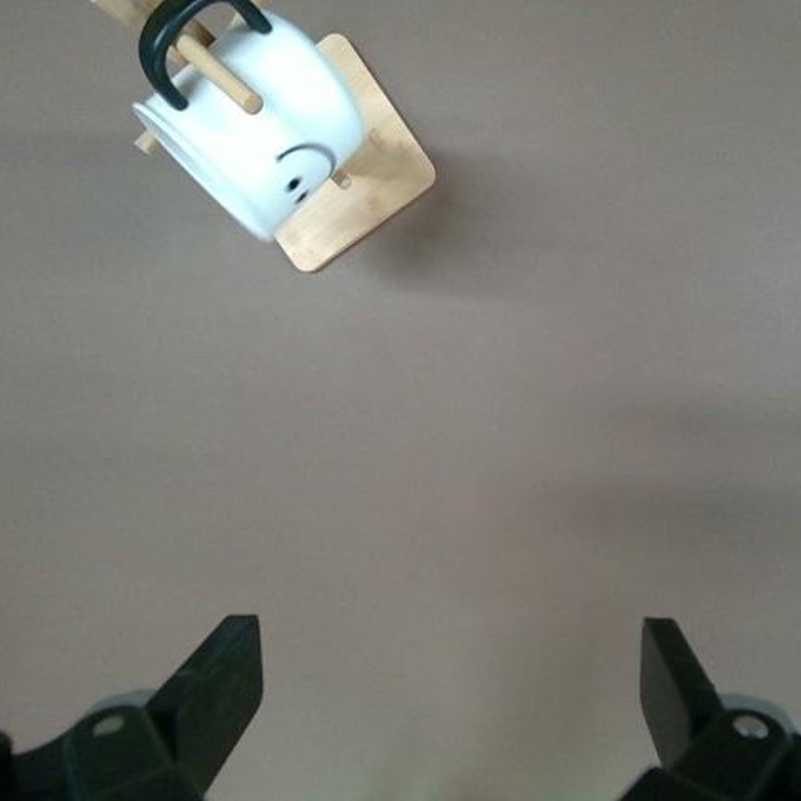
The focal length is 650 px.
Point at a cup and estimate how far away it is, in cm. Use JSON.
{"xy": [266, 159], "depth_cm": 33.0}
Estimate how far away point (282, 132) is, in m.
0.328
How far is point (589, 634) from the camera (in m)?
0.658
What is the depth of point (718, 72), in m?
0.584
